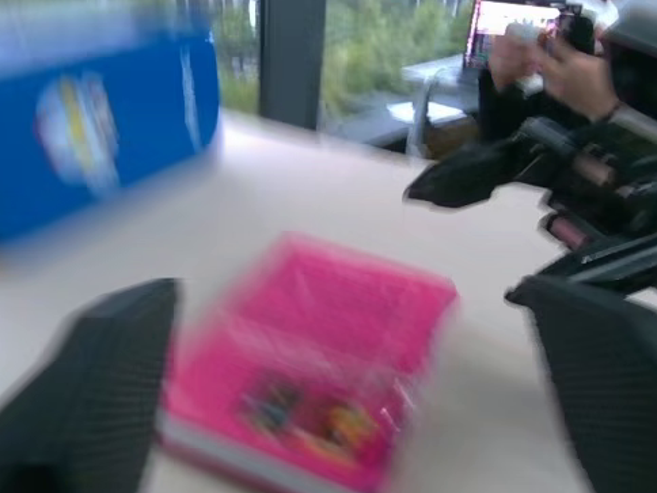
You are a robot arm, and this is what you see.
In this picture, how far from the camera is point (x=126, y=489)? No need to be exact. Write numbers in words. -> Seven centimetres.
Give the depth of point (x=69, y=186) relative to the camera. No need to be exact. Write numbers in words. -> Forty-nine centimetres.
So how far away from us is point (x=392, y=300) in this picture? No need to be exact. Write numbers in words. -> Forty centimetres.
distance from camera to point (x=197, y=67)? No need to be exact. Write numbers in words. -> Sixty-one centimetres.
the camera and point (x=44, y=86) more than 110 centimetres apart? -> No.
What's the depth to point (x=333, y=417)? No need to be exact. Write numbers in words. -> Thirty centimetres.
